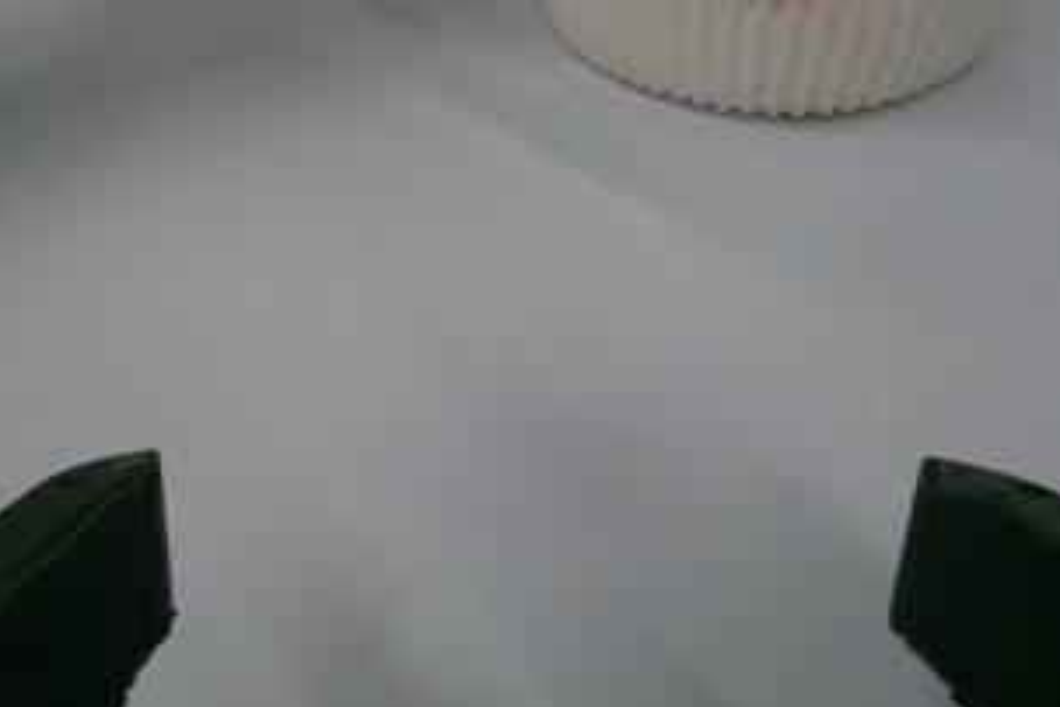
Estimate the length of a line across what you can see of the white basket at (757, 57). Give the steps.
Actual span ≈ 11.2 cm
Opposite edges: (585, 57), (974, 57)
Span in pixels = 974 - 585 = 389 px
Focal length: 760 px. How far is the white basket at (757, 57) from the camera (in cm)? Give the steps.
Depth = focal length * actual span / span in pixels = 760 * 11.2 / 389 = 21.9 cm
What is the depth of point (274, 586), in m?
0.148
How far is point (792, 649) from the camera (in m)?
0.127
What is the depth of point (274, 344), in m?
0.192
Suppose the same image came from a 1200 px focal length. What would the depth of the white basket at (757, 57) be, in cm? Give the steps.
Depth = focal length * actual span / span in pixels = 1200 * 11.2 / 389 = 34.6 cm
